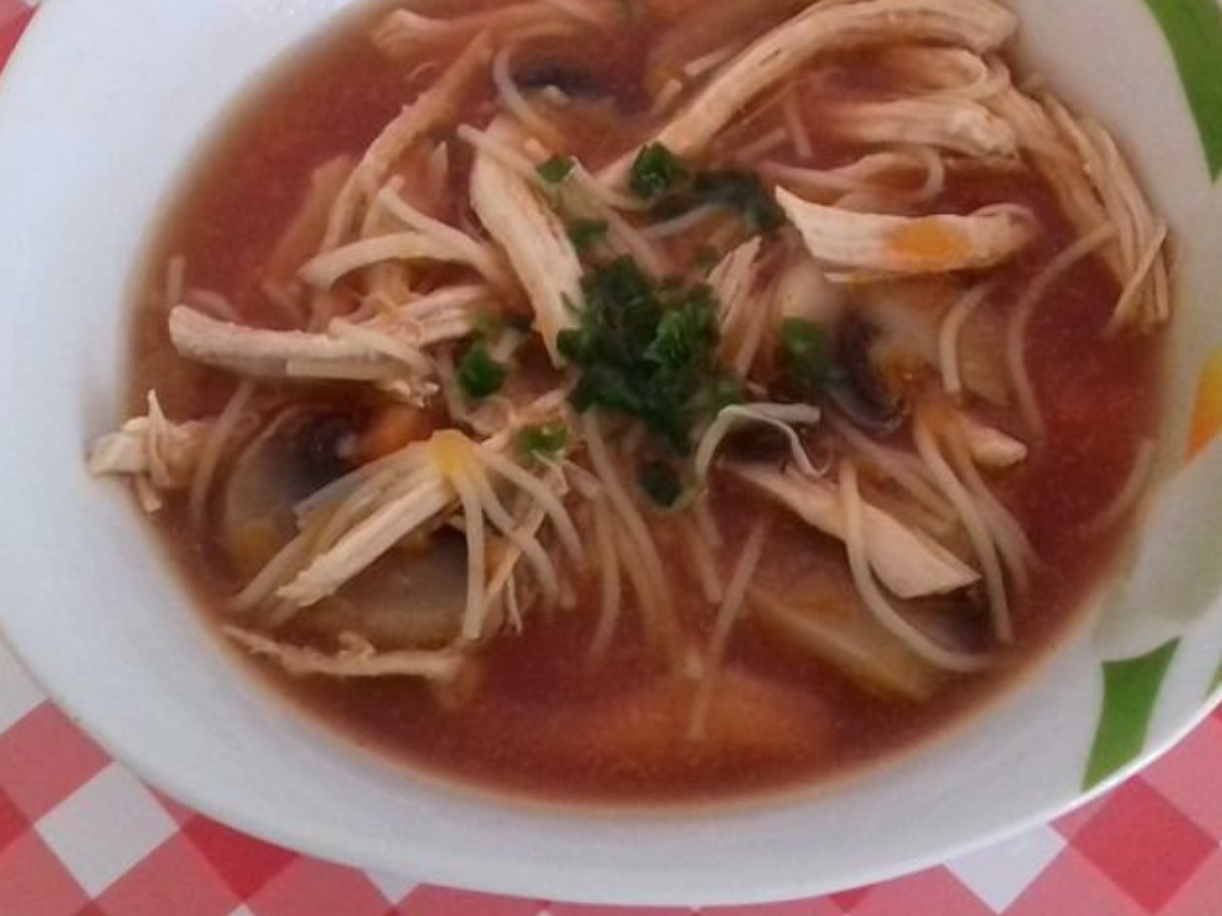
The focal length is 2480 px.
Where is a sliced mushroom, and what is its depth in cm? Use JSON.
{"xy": [398, 599], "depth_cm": 35.2}
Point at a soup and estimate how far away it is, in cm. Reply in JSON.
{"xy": [651, 369], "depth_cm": 36.5}
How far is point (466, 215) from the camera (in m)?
0.40
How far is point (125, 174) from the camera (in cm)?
37.8
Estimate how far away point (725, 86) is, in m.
0.41
